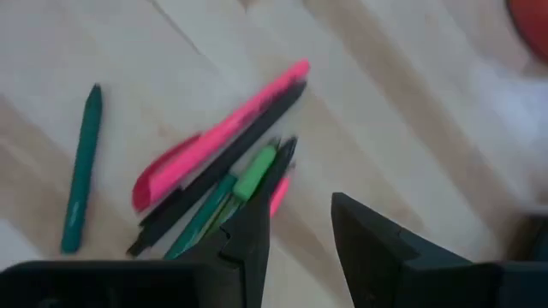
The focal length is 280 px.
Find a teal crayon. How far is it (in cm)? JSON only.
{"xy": [81, 167], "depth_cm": 14.3}
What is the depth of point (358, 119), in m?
0.198
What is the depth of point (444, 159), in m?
0.216
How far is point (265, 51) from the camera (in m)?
0.183
